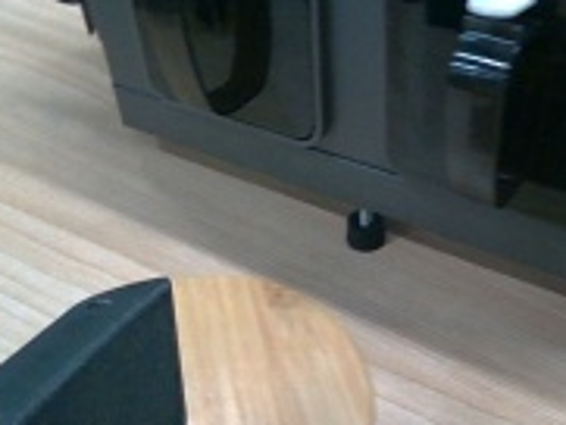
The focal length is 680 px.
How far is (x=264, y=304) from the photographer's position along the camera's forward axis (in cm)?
13.5

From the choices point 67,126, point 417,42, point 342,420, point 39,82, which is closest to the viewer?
point 342,420

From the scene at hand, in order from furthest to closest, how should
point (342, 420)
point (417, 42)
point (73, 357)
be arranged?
point (417, 42)
point (342, 420)
point (73, 357)

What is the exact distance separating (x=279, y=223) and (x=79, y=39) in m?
0.220

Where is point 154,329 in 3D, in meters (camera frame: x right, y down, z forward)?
(-0.016, 0.015, 0.089)

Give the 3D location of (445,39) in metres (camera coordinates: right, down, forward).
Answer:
(0.047, -0.050, 0.195)

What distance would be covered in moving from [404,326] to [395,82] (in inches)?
3.37

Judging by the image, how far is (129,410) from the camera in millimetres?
83

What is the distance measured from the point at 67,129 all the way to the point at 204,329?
0.255 metres

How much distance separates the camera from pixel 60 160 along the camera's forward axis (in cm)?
34.2

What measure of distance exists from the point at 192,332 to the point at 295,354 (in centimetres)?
2.1

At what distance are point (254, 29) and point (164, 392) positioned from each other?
0.172 m

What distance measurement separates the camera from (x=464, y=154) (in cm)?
18.4

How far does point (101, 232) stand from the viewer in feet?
0.980

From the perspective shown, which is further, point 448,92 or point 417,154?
point 417,154

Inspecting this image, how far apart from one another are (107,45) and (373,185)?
0.422 feet

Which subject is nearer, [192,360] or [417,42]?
[192,360]

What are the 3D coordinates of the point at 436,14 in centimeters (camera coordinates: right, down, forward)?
(4.4, -5.6, 19.3)

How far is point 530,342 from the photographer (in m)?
0.227

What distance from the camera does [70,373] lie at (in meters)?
0.072

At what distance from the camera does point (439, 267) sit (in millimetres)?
260

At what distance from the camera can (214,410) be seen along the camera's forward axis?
117mm

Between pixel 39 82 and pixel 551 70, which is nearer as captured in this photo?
pixel 551 70
